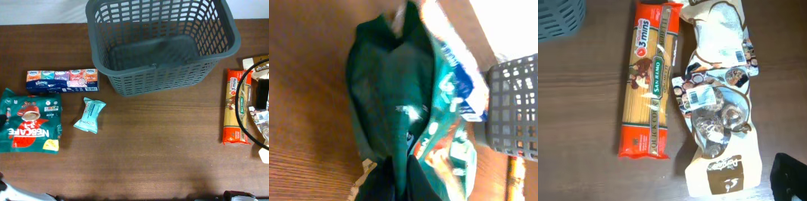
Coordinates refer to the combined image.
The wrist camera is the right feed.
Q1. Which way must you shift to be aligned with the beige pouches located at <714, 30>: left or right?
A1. Confirmed: right.

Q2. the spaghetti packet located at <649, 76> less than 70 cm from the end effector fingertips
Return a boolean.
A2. True

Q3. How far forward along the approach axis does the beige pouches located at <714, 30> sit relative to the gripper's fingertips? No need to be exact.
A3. Approx. 41 cm.

